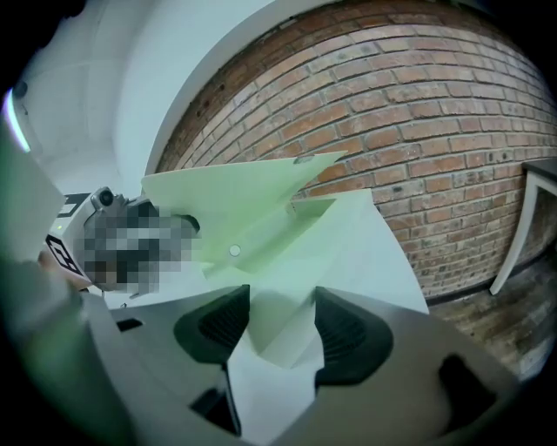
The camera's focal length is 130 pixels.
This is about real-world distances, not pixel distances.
The direct distance between the spot at (306,131) and the spot at (235,158) works out to 12.9 inches.
In camera coordinates, the spot at (384,215) has a depth of 15.8 inches.
Straight-line distance, the spot at (299,109) to the spot at (248,139): 9.1 inches.
The spot at (201,121) has a depth from the camera of 19.9 inches.
The segment joining the spot at (384,215) and the spot at (311,129) has a length of 15.4 inches.
Along the camera's viewing axis, the spot at (311,129) is 14.7 inches out.
The spot at (306,131) has a depth from the camera of 15.1 inches.
The camera's distance to the spot at (248,139) comes out to 18.6 inches.
